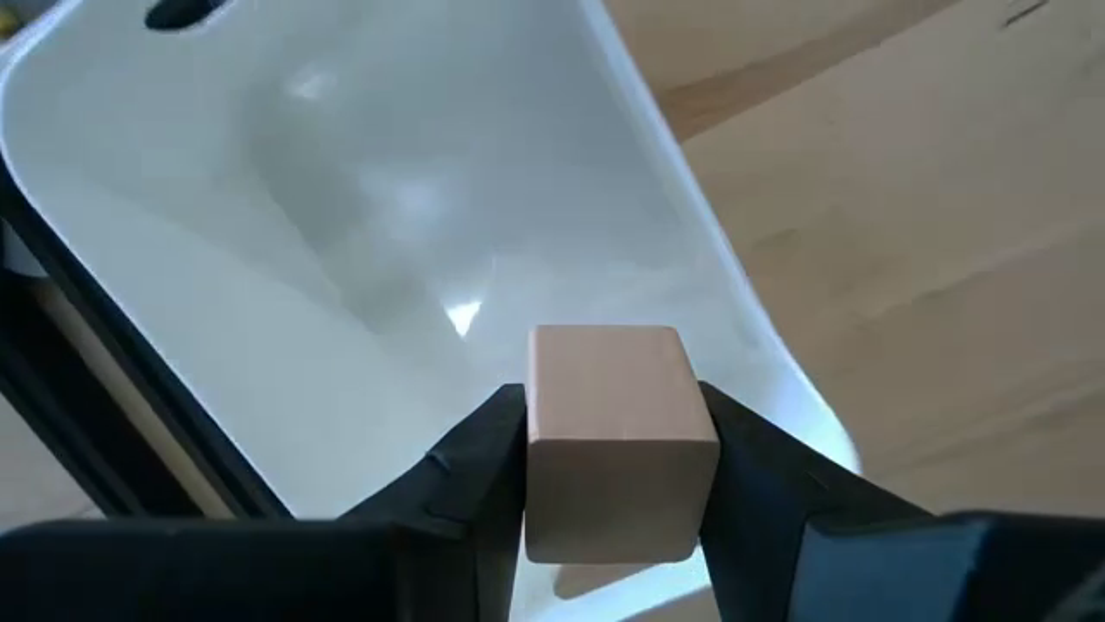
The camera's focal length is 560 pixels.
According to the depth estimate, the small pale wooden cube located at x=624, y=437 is 8 cm from the camera.
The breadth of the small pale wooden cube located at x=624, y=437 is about 3 cm.
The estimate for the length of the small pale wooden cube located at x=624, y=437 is 4 cm.
